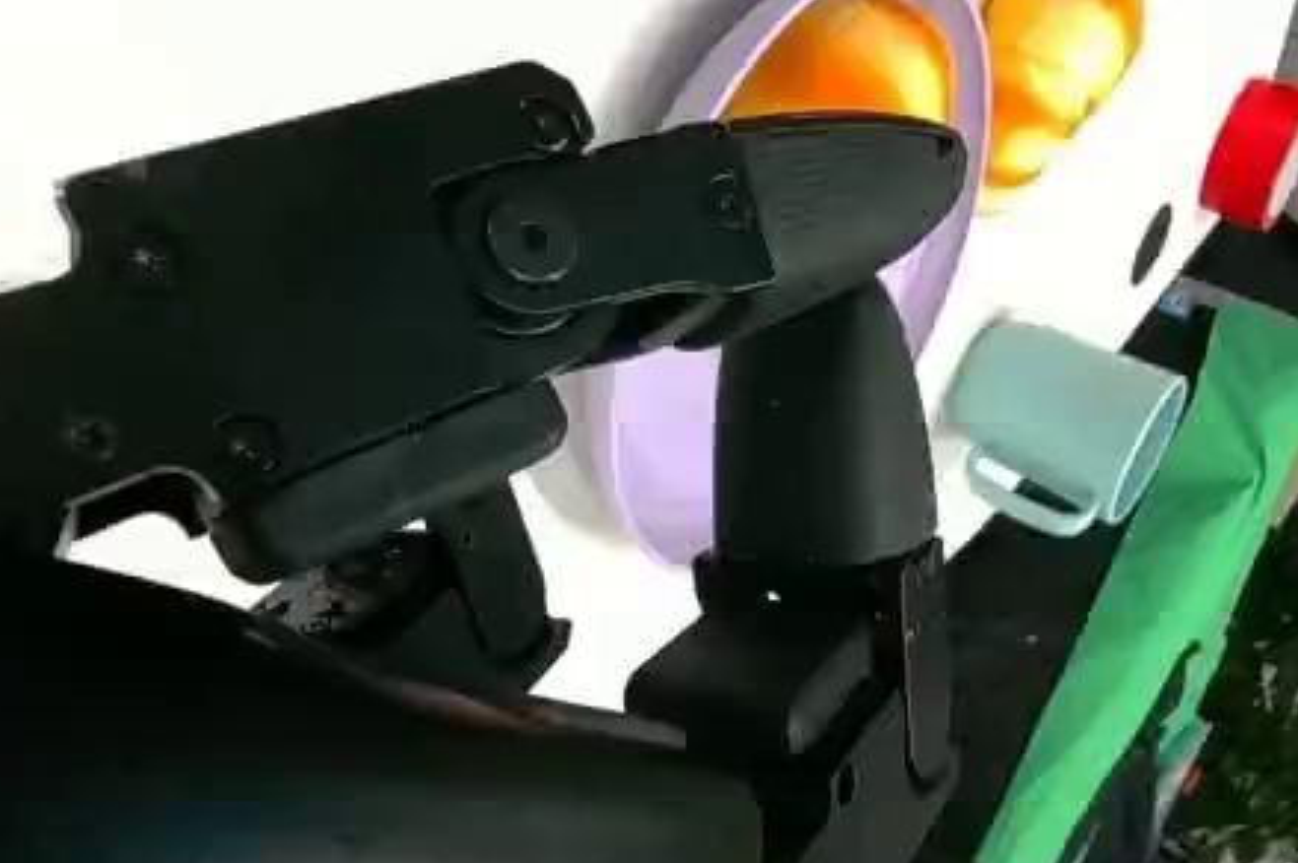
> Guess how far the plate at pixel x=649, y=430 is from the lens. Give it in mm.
It's about 348 millimetres away.
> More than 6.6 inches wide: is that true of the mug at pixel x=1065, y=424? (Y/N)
N
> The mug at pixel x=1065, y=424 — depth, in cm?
I'd estimate 55.0 centimetres.
